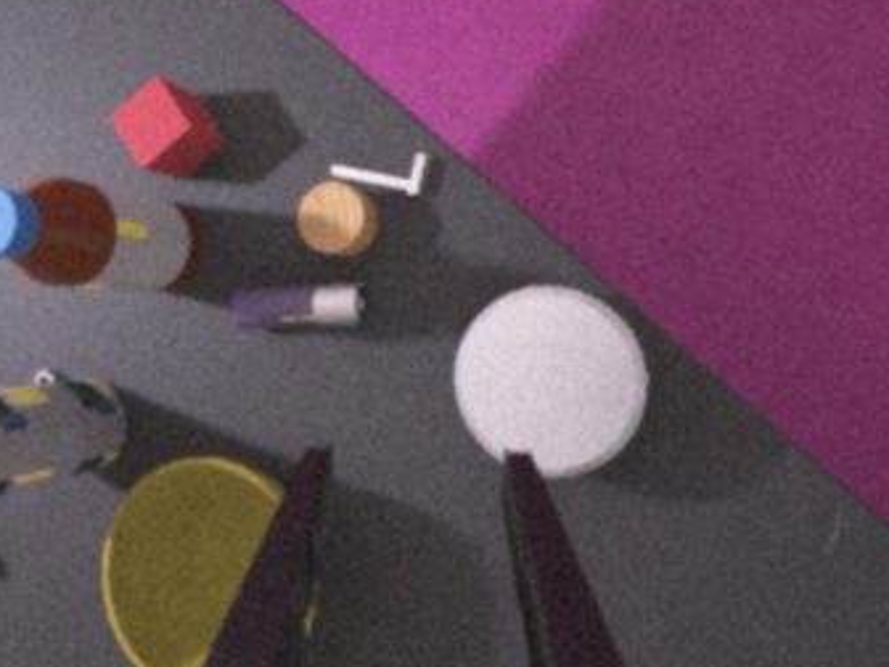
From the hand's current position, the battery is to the left.
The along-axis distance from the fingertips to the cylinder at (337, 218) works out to 26.3 centimeters.
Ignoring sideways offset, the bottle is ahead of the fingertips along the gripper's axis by 22.0 centimeters.
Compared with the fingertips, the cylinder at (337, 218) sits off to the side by 4.3 centimeters to the left.
